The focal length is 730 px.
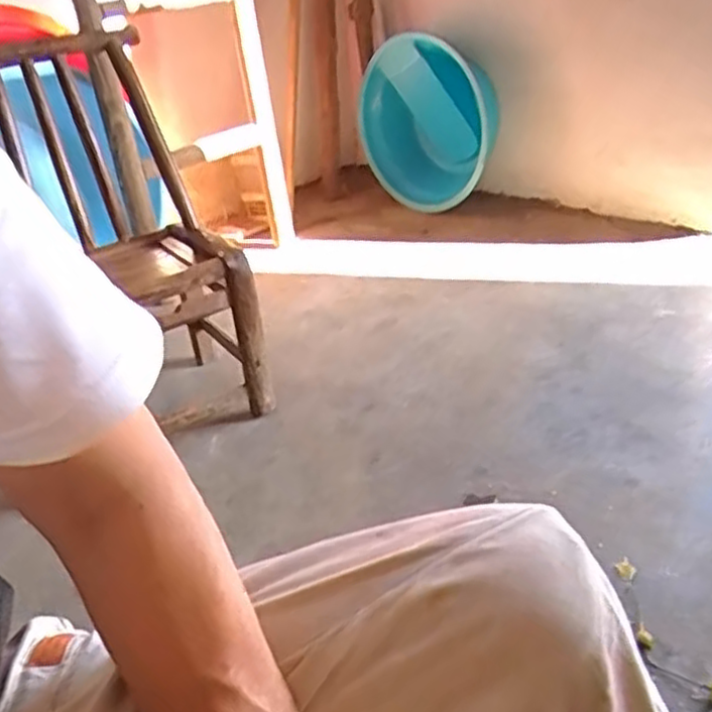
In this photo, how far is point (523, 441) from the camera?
1.150 metres

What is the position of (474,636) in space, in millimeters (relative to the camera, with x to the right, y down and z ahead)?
(58, 138, 360)

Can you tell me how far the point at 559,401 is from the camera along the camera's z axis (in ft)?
3.934

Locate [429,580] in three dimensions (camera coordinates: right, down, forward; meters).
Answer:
(0.038, 0.116, 0.378)

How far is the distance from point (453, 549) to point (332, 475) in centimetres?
76.1

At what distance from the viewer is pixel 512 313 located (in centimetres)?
148.9

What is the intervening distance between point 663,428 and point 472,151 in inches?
32.49

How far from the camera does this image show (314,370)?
1401mm

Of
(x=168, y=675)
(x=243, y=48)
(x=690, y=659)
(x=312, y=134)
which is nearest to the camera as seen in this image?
(x=168, y=675)

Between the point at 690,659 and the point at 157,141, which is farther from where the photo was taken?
the point at 157,141

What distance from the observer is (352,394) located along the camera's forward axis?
129.3cm

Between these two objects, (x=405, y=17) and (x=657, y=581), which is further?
(x=405, y=17)

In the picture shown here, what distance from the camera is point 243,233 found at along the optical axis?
6.219 feet

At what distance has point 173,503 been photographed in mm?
327

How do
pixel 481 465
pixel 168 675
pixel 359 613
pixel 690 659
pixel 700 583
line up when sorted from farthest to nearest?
1. pixel 481 465
2. pixel 700 583
3. pixel 690 659
4. pixel 359 613
5. pixel 168 675

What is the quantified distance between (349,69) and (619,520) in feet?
4.492

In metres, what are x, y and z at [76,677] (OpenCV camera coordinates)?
(-0.139, 0.159, 0.363)

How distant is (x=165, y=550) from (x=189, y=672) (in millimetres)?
52

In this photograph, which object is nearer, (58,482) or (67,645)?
(58,482)

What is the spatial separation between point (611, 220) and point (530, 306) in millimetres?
323

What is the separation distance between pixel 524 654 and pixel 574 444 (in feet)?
2.662

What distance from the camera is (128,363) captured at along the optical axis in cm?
28.2

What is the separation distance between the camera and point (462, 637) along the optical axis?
1.184 feet
